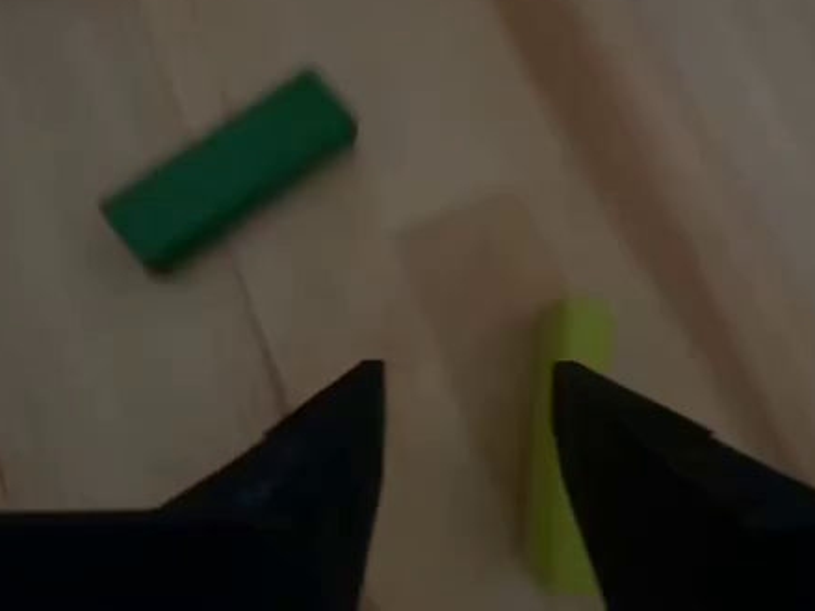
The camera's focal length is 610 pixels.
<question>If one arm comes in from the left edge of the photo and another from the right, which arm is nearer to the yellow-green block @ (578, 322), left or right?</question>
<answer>Right.</answer>
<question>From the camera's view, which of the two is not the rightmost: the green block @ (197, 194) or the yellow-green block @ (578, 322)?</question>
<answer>The green block.</answer>
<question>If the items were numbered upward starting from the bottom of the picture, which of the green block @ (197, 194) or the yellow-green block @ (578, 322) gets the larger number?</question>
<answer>The green block.</answer>
